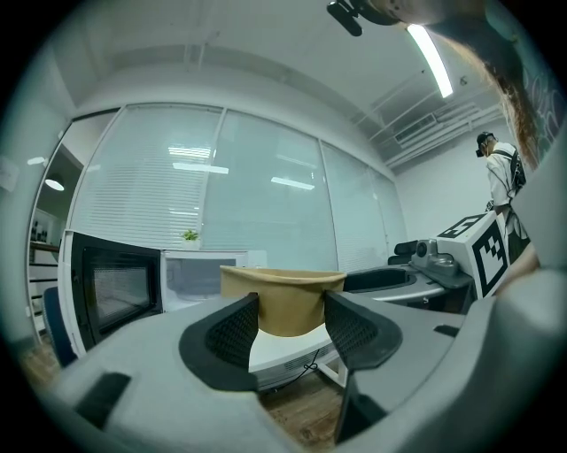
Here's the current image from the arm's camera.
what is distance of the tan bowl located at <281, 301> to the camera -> 8.1 cm
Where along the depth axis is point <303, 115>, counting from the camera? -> 139.6 cm
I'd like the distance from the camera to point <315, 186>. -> 119.7 cm
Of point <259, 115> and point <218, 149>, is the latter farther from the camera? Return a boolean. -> false
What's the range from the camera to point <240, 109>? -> 101.0 cm
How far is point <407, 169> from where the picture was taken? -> 215.8 cm
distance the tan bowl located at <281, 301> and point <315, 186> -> 122.5 cm
